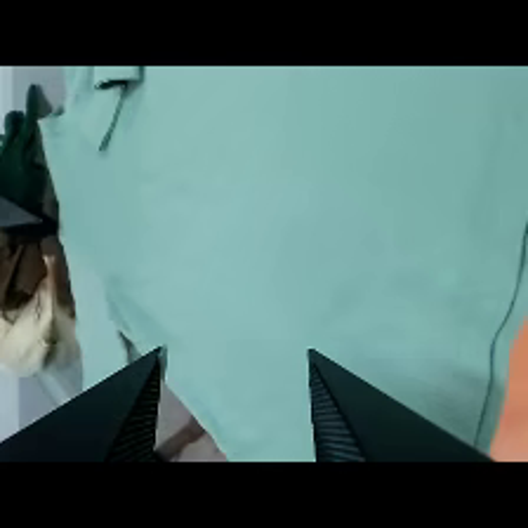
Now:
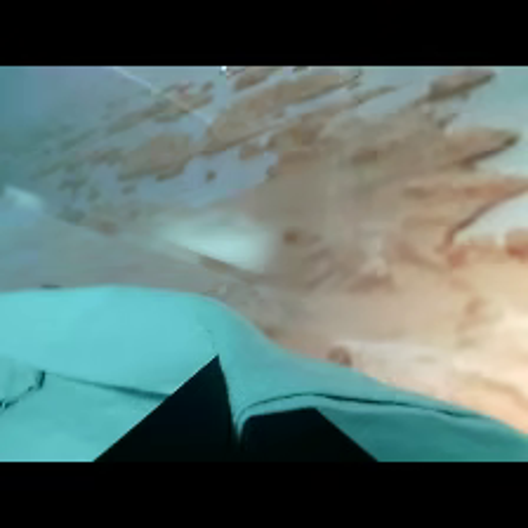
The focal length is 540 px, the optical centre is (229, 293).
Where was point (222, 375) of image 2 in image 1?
on the gripper
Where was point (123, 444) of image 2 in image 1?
on the gripper
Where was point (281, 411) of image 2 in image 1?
on the gripper
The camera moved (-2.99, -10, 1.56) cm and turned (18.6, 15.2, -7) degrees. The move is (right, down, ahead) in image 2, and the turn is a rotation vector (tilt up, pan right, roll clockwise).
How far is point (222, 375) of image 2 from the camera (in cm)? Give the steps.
Match in image 1: it moves with the camera, so can't triangulate
Depth ≈ 14.1 cm
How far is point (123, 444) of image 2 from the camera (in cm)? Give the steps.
Match in image 1: it moves with the camera, so can't triangulate
Depth ≈ 10.5 cm
